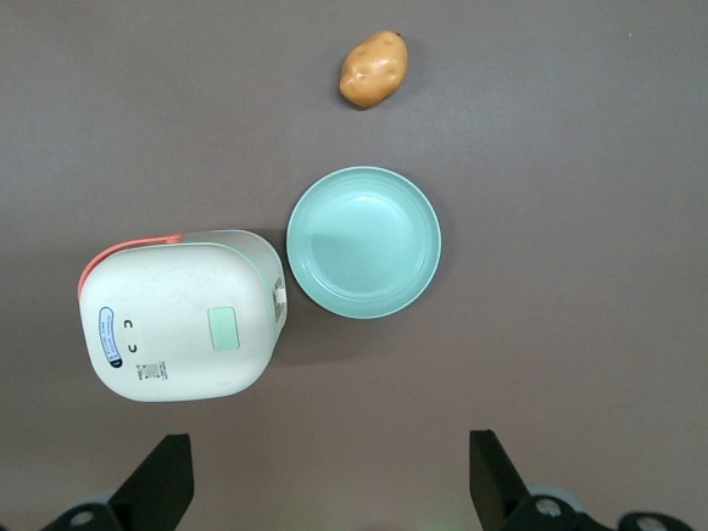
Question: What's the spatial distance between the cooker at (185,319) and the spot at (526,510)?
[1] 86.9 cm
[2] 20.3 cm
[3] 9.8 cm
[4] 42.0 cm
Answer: [4] 42.0 cm

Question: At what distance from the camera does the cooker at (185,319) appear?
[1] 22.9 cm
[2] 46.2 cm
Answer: [2] 46.2 cm

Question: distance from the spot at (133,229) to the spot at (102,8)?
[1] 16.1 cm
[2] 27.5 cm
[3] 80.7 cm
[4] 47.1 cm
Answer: [2] 27.5 cm

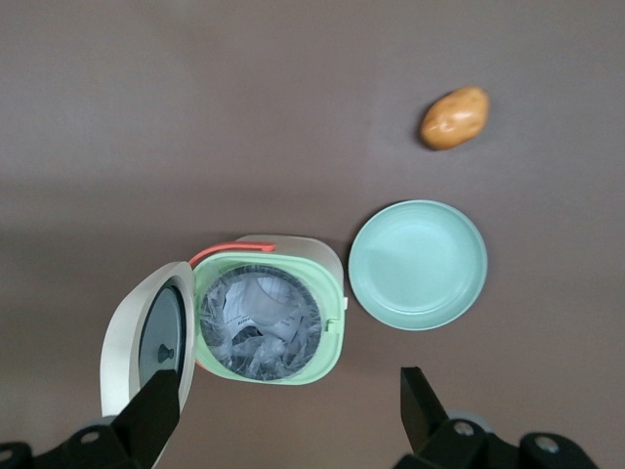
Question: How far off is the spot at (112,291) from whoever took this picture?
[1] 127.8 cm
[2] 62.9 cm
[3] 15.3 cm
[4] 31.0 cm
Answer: [2] 62.9 cm

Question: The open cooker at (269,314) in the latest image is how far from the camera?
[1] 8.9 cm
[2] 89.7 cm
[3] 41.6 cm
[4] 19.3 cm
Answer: [3] 41.6 cm

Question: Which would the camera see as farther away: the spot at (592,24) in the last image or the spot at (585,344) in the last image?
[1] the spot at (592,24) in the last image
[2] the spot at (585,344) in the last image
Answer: [2] the spot at (585,344) in the last image

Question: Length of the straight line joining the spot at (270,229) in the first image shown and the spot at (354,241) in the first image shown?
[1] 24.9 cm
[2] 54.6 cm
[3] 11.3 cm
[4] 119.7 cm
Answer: [3] 11.3 cm

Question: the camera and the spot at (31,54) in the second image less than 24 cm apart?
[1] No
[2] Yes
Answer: [1] No

